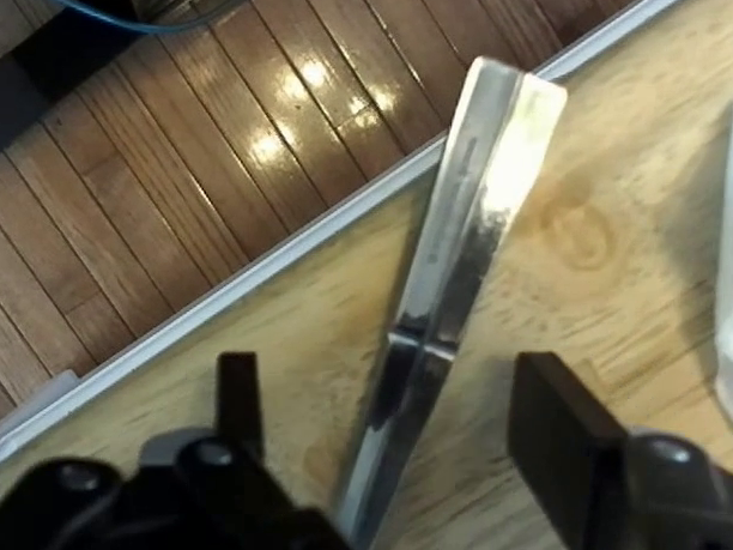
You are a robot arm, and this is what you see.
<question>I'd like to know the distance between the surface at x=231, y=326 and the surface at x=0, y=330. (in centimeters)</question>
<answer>about 97.4 cm</answer>
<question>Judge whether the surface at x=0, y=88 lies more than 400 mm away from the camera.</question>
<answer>yes</answer>
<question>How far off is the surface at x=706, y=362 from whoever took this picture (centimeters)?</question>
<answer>about 18.7 cm</answer>
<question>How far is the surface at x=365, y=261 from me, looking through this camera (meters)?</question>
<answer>about 0.175 m</answer>
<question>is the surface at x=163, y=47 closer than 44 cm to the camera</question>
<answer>no</answer>
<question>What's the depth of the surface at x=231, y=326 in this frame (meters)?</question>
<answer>about 0.173 m</answer>
